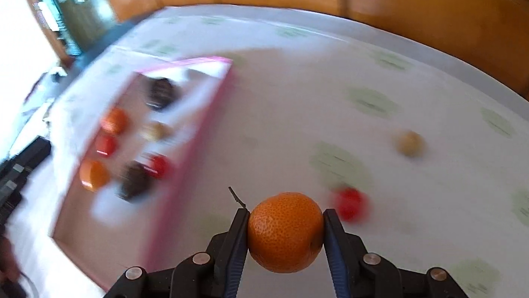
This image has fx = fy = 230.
Is it false that the cherry tomato located at (350,202) is closer to the camera than the big orange located at (285,229)? Return JSON.
=> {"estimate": "yes"}
Suppose scene points in front of the lens get negative z values. Which object's z is the minimum of the two, the cherry tomato located at (350,202) or the big orange located at (285,229)? Return JSON.
=> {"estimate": "the cherry tomato"}
